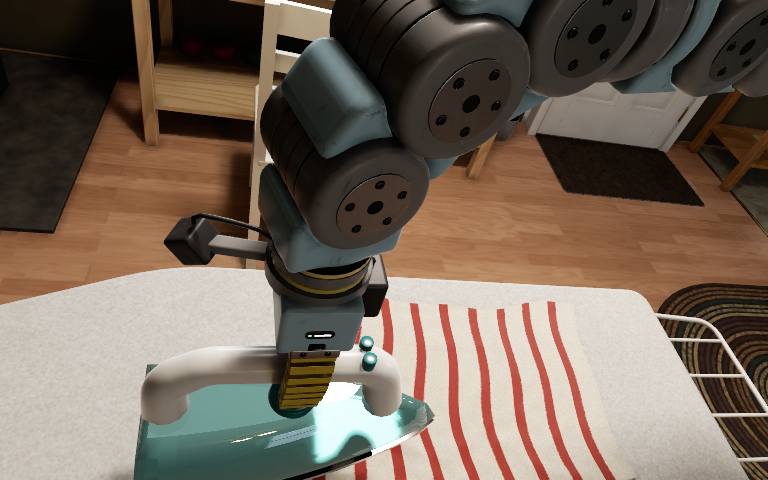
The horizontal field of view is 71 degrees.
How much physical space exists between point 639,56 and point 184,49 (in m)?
2.425

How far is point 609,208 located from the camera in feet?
8.751

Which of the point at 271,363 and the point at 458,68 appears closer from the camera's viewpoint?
the point at 458,68

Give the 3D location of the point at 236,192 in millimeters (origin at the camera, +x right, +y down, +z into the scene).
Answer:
(-585, -189, 2152)

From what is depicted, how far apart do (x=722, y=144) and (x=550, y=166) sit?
1.392 meters

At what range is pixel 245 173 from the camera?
224.3cm

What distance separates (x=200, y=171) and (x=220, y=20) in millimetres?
768

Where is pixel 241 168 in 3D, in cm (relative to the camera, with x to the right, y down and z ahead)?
(-59.4, -29.8, 225.9)

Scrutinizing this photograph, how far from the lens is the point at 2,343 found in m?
0.618

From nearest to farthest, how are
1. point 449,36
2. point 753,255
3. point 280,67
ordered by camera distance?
point 449,36 → point 280,67 → point 753,255

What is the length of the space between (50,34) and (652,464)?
278.1 cm

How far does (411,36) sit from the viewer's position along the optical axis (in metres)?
0.230

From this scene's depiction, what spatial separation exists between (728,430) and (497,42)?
6.994 ft

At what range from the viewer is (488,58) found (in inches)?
9.14

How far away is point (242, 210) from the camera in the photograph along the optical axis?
2.090 meters

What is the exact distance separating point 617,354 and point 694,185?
2.636 meters

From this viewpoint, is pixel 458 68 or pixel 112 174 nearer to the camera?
pixel 458 68

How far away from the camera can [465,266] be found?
2152 millimetres

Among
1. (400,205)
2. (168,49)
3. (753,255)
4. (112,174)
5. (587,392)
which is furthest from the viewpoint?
(753,255)

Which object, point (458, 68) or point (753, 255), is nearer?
point (458, 68)

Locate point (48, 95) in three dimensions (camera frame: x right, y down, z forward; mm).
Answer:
(-1408, -606, 2276)

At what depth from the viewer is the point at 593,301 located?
0.887 m

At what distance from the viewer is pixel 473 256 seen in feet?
7.229
